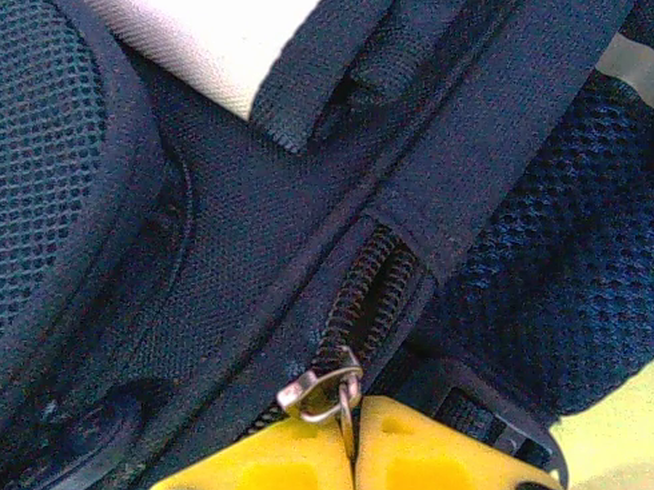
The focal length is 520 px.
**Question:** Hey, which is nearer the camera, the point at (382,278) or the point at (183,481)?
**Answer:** the point at (183,481)

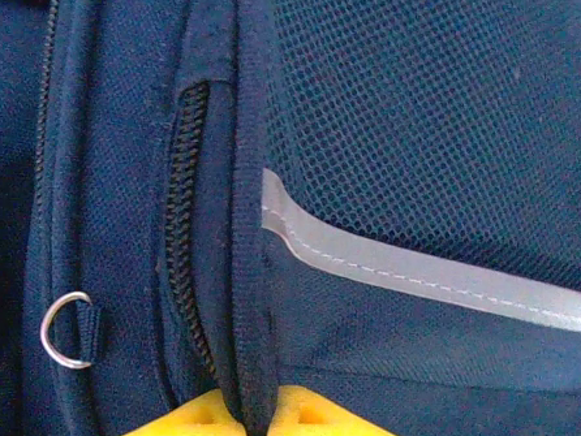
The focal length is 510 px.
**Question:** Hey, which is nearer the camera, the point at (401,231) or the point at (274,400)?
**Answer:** the point at (274,400)

